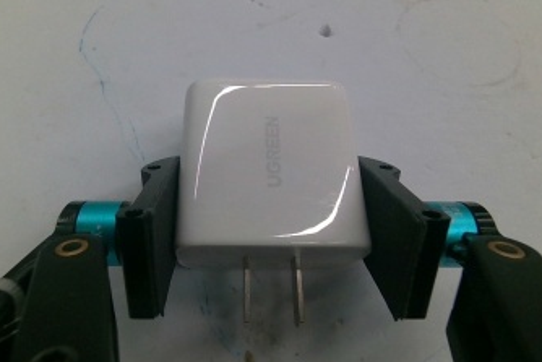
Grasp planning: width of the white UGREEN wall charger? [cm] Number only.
4
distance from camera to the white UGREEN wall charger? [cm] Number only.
8
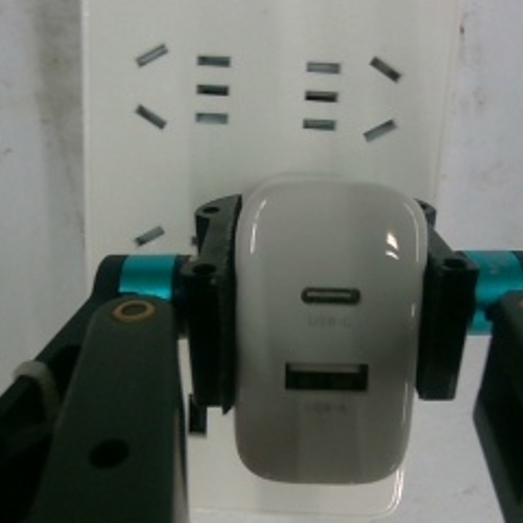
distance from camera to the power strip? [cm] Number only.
11
